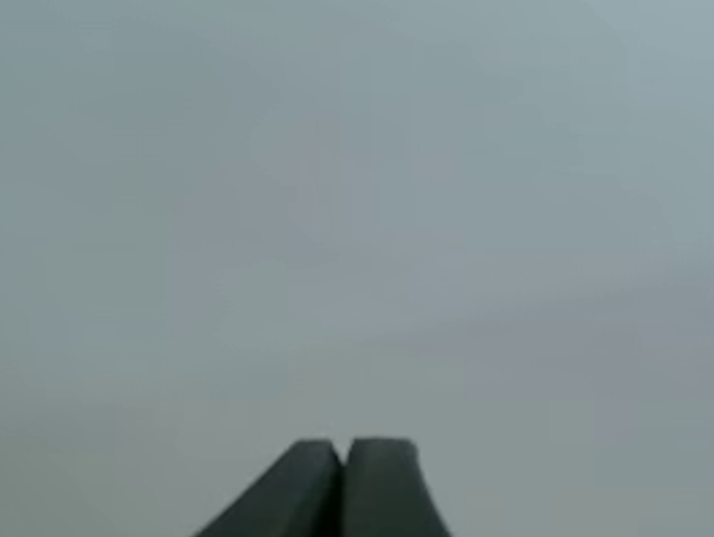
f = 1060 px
Query: The spot at pixel x=540, y=333 is how far from the camera, in m? Answer in JSON.
Result: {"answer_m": 0.359}
Query: Please report the distance between the lens and the spot at pixel x=344, y=126. Give it in m. Answer in JSON.
Result: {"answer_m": 0.338}
Query: From the camera's point of view, is the spot at pixel x=712, y=298 or the spot at pixel x=388, y=464 farther away? Answer in JSON.
Result: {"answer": "spot at pixel x=712, y=298"}
Query: what depth is the spot at pixel x=704, y=312 at
Give it in m. Answer in JSON.
Result: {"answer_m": 0.342}
